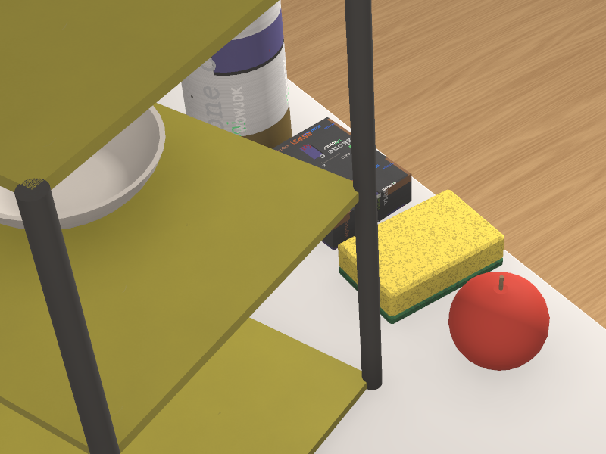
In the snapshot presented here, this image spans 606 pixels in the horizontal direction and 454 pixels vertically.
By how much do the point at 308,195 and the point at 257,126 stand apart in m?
0.24

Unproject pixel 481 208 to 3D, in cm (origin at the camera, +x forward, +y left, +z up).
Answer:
(219.9, -31.1, 3.2)

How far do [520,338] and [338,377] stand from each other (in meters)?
0.11

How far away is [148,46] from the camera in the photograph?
1.641 feet

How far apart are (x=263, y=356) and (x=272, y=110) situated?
7.69 inches

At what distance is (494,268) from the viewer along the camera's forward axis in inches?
32.95

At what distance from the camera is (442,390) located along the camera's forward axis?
2.516 ft

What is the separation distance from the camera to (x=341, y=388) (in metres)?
0.77

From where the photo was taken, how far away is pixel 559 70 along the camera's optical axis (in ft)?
8.12

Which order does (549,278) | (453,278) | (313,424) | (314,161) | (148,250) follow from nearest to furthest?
1. (148,250)
2. (313,424)
3. (453,278)
4. (314,161)
5. (549,278)

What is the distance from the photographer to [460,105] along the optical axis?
2415mm

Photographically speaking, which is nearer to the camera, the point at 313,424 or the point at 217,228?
the point at 217,228

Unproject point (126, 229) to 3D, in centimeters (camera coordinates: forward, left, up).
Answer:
(65.2, 9.1, -0.1)

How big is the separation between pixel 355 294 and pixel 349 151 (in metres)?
0.12

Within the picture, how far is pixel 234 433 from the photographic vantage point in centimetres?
74.4

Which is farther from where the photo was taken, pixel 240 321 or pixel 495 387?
pixel 495 387

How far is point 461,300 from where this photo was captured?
0.76m
